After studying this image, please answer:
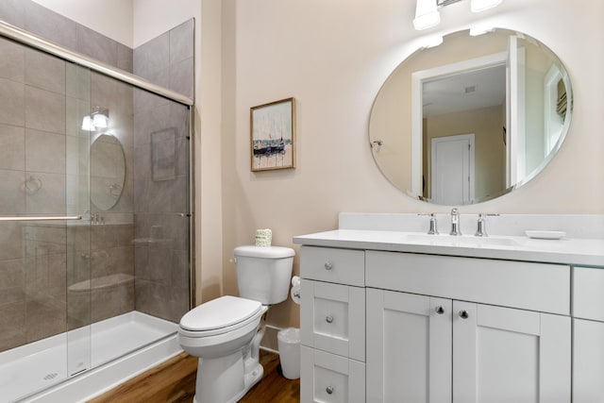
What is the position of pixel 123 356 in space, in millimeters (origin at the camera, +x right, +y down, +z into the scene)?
(-1091, 945, 1685)

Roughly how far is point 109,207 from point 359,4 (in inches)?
85.6

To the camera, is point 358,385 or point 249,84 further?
point 249,84

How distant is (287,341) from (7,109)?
226cm

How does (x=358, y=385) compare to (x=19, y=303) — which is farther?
(x=19, y=303)

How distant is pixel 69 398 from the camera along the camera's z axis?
1422mm

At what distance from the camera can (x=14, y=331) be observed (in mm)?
1772

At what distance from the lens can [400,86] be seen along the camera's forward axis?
4.97 ft

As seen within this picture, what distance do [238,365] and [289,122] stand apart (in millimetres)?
1474

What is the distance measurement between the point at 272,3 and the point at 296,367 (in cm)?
240

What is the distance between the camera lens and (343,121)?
167 cm

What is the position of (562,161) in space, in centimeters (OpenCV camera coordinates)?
(112, -17, 118)

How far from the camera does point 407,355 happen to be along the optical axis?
1.02 metres

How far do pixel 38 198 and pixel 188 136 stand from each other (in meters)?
1.01

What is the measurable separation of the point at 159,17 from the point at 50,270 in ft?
7.00

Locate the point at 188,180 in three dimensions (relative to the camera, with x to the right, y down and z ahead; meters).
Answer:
(-0.87, -0.16, 2.10)

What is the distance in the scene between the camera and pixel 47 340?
6.14 feet

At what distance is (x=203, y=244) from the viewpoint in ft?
6.77

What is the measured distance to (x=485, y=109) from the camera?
1336mm

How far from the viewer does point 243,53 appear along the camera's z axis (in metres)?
2.08

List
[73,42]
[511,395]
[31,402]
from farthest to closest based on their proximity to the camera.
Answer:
[73,42] > [31,402] > [511,395]

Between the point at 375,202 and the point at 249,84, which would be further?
the point at 249,84

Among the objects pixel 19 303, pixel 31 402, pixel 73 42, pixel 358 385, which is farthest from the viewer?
pixel 73 42
